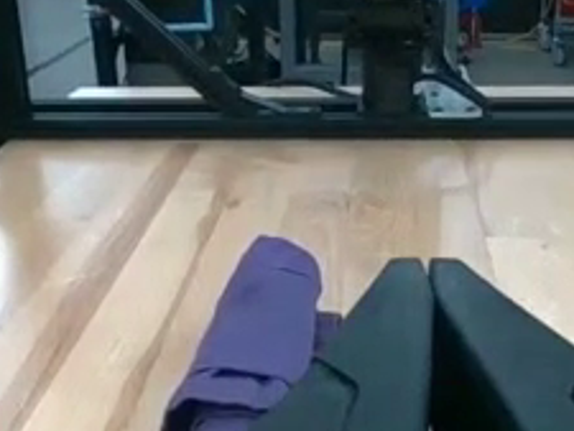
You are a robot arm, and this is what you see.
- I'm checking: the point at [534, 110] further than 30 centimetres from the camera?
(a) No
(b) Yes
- b
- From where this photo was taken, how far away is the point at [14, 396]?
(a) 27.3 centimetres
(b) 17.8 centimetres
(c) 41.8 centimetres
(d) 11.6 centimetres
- c
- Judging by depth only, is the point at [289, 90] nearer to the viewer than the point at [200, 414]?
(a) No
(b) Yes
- a
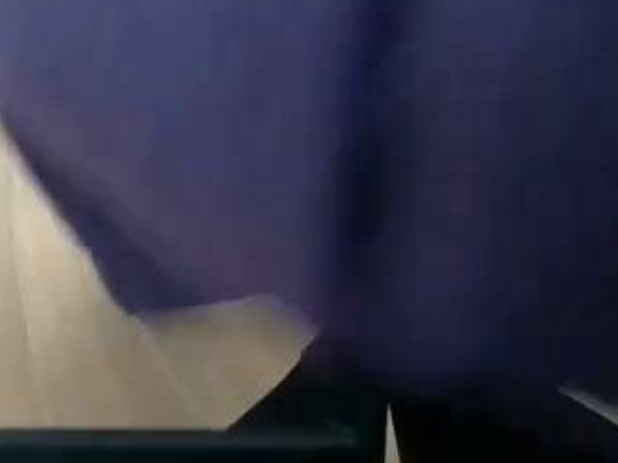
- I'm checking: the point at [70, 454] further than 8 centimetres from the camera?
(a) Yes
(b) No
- b
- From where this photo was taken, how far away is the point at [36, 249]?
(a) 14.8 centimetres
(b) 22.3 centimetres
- a
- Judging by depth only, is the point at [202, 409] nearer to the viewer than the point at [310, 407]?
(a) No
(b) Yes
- a
